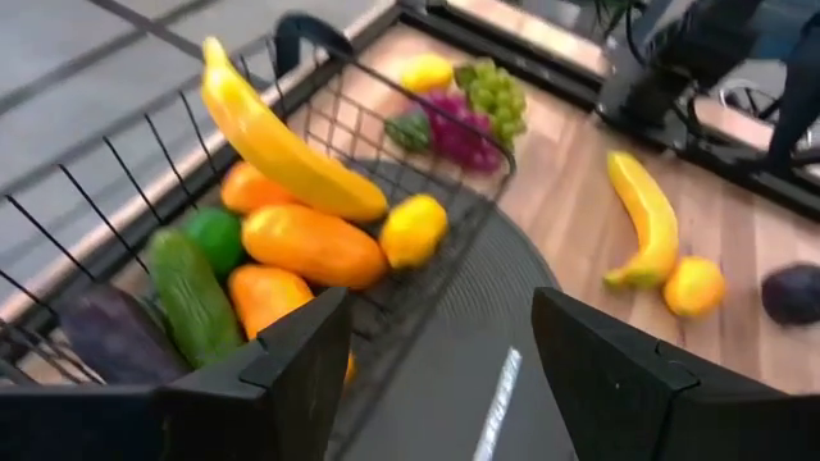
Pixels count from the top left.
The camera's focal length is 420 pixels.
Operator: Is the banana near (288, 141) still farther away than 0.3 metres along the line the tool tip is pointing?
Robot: no
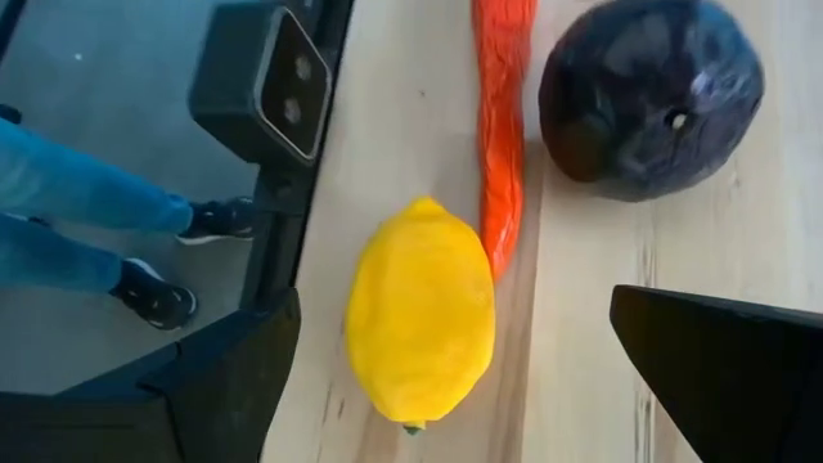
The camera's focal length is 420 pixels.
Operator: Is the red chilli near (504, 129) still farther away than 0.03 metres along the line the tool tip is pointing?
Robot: yes
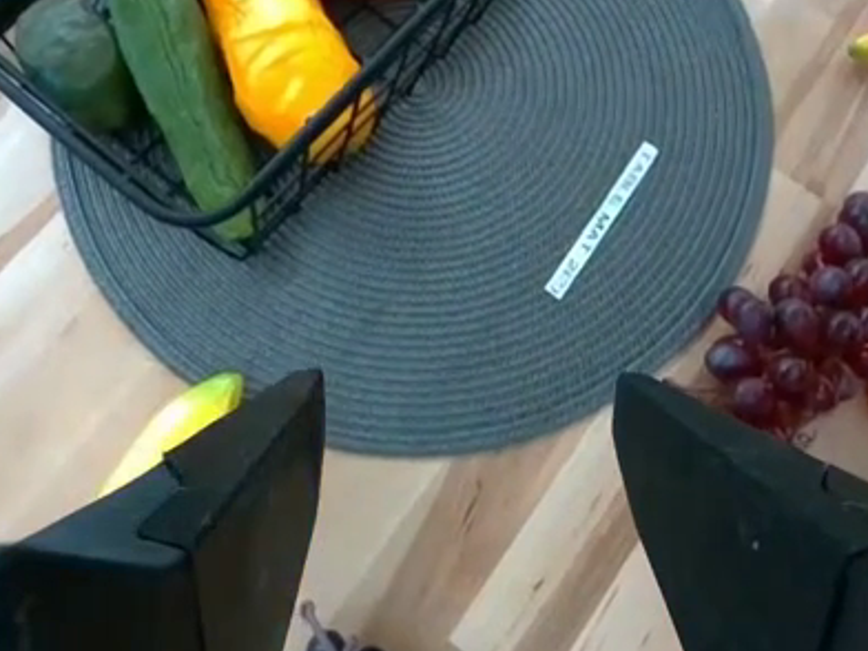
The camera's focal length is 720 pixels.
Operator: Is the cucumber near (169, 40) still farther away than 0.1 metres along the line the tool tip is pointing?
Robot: yes
